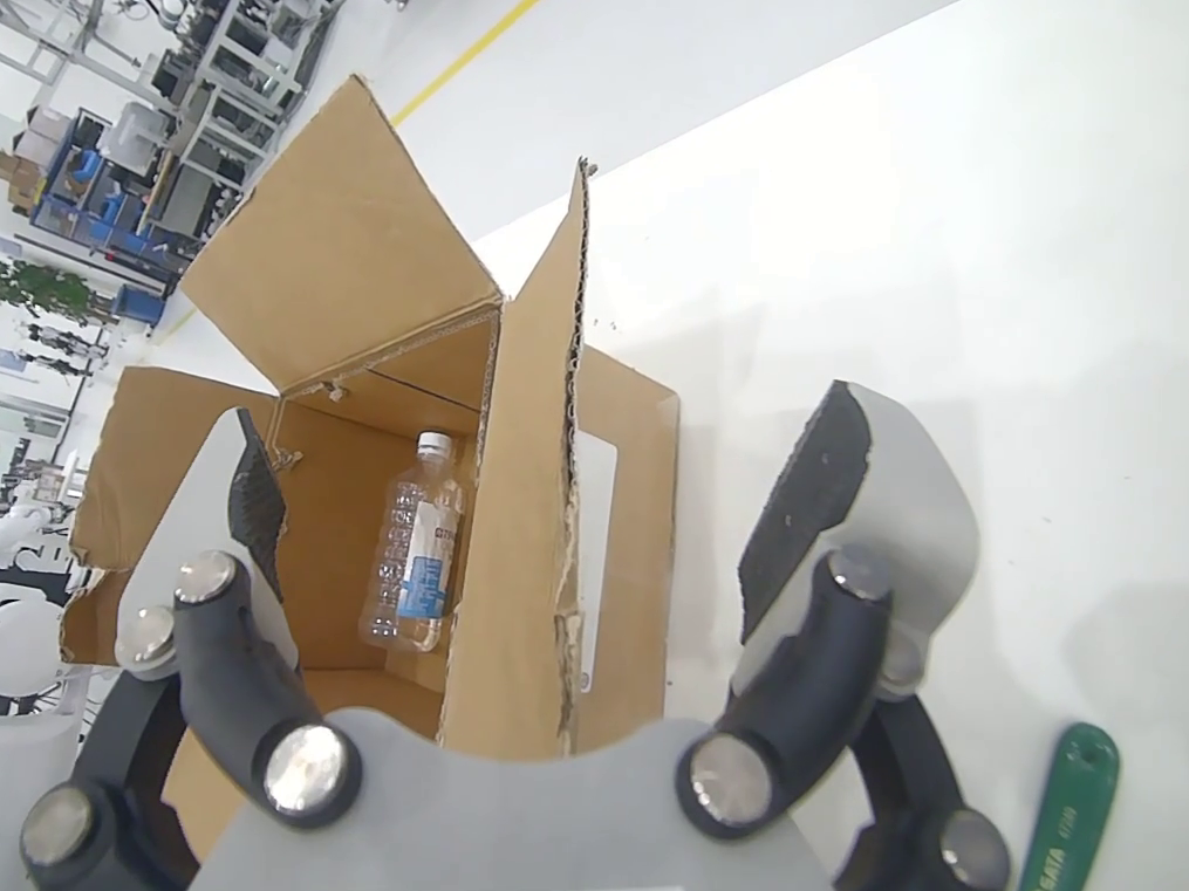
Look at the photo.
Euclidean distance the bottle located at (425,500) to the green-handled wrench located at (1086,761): 41 cm
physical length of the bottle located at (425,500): 18 cm
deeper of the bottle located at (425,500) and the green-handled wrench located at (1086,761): the bottle
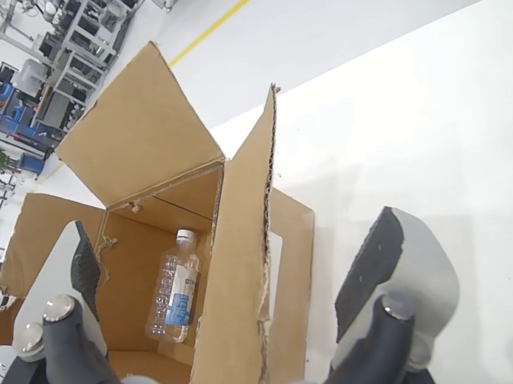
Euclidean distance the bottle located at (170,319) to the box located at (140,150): 26 cm
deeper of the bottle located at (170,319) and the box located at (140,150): the bottle
